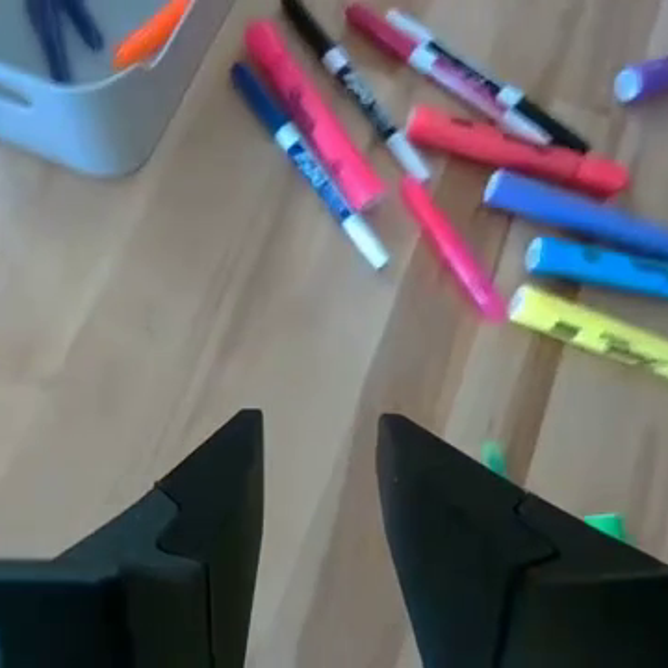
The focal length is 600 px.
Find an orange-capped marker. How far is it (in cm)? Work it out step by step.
Position in the image: (589, 173)
Edge pixels: (408, 121), (627, 185)
Size in the image = sqrt((627 - 408)^2 + (185 - 121)^2) = 228 px
Real size ≈ 12.0 cm
Distance from the camera = focal length * real size / size in the image = 600 * 12.0 / 228 = 31.6 cm
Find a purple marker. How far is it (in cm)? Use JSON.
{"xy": [663, 75], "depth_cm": 33.6}
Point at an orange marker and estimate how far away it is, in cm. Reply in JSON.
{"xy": [147, 39], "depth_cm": 32.1}
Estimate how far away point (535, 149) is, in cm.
31.6
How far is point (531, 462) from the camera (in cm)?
28.5
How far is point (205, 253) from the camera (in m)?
0.301
